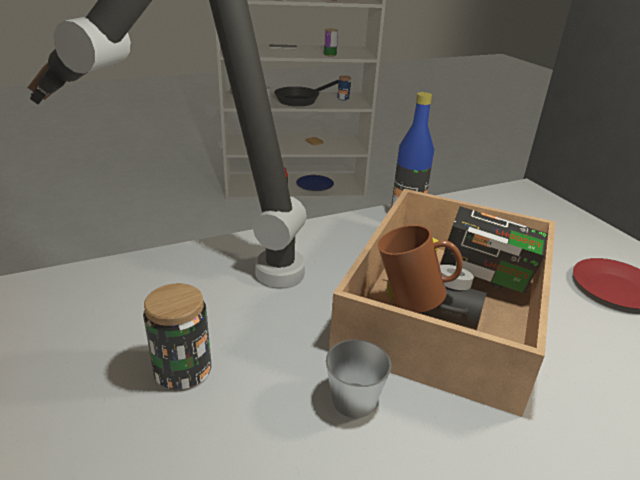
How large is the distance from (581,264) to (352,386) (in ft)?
2.097

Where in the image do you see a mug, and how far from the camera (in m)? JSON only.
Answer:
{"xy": [416, 267], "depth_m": 0.785}

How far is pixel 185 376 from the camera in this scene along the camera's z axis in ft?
2.421

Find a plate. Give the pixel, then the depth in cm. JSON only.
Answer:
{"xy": [610, 280], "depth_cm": 103.4}

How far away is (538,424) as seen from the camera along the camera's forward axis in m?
0.729

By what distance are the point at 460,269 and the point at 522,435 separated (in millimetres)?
252

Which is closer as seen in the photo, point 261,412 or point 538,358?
point 538,358

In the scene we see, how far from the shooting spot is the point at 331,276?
1012 mm

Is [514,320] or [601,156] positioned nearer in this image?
[514,320]

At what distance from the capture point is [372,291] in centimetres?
97.2

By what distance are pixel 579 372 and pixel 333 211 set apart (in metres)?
2.032

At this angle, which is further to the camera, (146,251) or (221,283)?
(146,251)

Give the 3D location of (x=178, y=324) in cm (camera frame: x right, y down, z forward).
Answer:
(-19.0, 11.3, 69.1)

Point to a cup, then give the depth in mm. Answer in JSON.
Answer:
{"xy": [357, 370], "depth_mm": 766}

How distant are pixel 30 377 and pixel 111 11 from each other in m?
0.548

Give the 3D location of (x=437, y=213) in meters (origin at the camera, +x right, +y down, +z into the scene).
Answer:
(0.244, -0.055, 1.071)

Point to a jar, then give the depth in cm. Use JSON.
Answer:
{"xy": [177, 335], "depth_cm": 69.6}

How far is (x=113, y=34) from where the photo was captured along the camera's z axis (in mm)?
760

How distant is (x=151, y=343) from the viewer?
0.715 m

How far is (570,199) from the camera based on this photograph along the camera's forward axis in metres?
1.330

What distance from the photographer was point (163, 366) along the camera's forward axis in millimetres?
727
